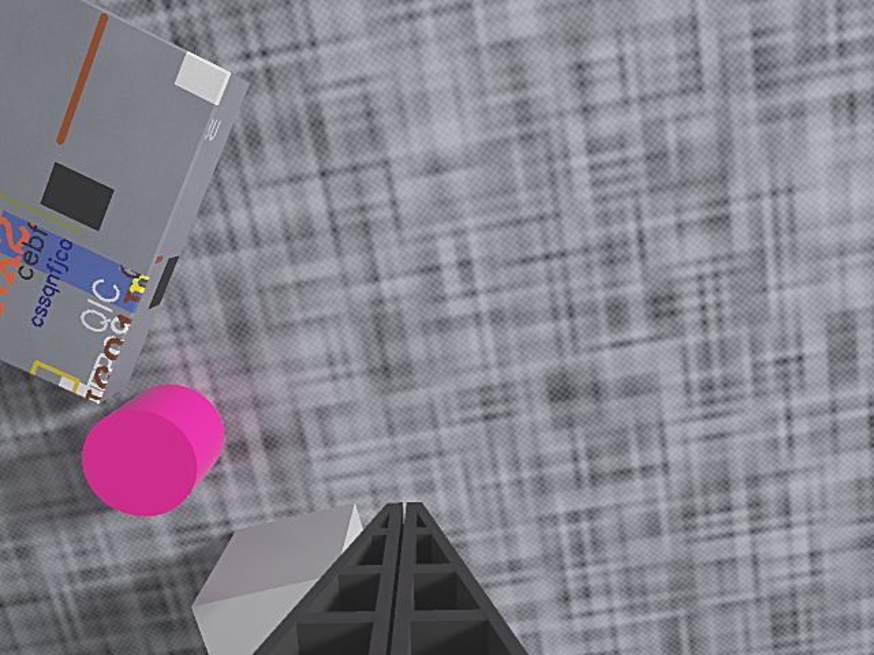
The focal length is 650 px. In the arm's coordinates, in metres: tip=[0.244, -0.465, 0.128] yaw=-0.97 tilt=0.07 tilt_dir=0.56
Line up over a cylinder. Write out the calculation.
Cylinder: pixel (153, 450)
Spot straight below the gripper: (415, 418)
Gap right in the picture ≈ -0.087 m
Gap up in the picture ≈ 0.001 m
Picture right, in the arm's axes = (cos(yaw), sin(yaw)) = (cos(-0.97), sin(-0.97)) = (0.565, -0.825)
Picture up, in the arm's axes = (-sin(yaw), cos(yaw)) = (0.825, 0.565)
Move = gap right × picture right + gap up × picture up = -0.087 × (0.565, -0.825) + 0.001 × (0.825, 0.565) = (-0.048, 0.072) m
Goal = tip + move = (0.244, -0.465) + (-0.048, 0.072) = (0.196, -0.393) m
Distance to move = √((-0.048)² + 0.072²) = 0.087 m
Lined up to begin with (within 0.02 m)? 0.087 ≥ 0.02, so no
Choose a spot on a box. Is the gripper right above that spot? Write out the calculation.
Box: pixel (97, 184)
Spot straight below the gripper: (415, 418)
Gap right in the picture ≈ -0.096 m
Gap up in the picture ≈ 0.088 m
Picture right, in the arm's axes = (cos(yaw), sin(yaw)) = (cos(-0.97), sin(-0.97)) = (0.565, -0.825)
Picture up, in the arm's axes = (-sin(yaw), cos(yaw)) = (0.825, 0.565)
Move = gap right × picture right + gap up × picture up = -0.096 × (0.565, -0.825) + 0.088 × (0.825, 0.565) = (0.018, 0.129) m
Goal = tip + move = (0.244, -0.465) + (0.018, 0.129) = (0.262, -0.336) m
Distance to move = √(0.018² + 0.129²) = 0.130 m
Lined up (within 0.02 m)? 0.130 ≥ 0.02, so no
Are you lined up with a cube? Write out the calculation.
Cube: pixel (269, 576)
Spot straight below the gripper: (415, 418)
Gap right in the picture ≈ -0.048 m
Gap up in the picture ≈ -0.040 m
Picture right, in the arm's axes = (cos(yaw), sin(yaw)) = (cos(-0.97), sin(-0.97)) = (0.565, -0.825)
Picture up, in the arm's axes = (-sin(yaw), cos(yaw)) = (0.825, 0.565)
Move = gap right × picture right + gap up × picture up = -0.048 × (0.565, -0.825) + (-0.040) × (0.825, 0.565) = (-0.060, 0.017) m
Goal = tip + move = (0.244, -0.465) + (-0.060, 0.017) = (0.184, -0.448) m
Distance to move = √((-0.060)² + 0.017²) = 0.062 m
Lined up (within 0.02 m)? 0.062 ≥ 0.02, so no
